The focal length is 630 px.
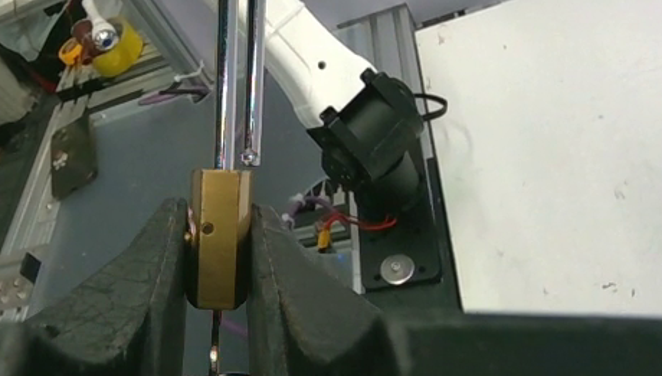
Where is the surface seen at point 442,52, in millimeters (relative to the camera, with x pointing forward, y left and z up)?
(733, -125, 156)

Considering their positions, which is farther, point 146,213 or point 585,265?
point 146,213

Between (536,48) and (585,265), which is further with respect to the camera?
(536,48)

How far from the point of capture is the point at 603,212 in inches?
21.73

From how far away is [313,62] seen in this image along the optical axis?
1.640ft

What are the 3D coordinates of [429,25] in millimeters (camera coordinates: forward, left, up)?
(801, -121, 205)

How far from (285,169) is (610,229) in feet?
1.069

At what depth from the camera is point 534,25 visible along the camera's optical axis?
0.704 meters

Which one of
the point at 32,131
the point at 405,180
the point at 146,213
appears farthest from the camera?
the point at 32,131

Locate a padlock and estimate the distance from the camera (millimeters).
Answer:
(219, 249), 117 millimeters

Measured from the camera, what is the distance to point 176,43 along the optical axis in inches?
31.87

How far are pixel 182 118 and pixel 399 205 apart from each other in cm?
37.6

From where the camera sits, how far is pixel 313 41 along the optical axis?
19.65 inches

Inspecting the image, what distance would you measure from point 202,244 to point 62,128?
896mm

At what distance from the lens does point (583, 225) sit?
55.2 centimetres

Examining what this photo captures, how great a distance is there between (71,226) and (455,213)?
492 millimetres

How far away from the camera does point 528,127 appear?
0.628 m

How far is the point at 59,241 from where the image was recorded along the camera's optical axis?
2.568ft
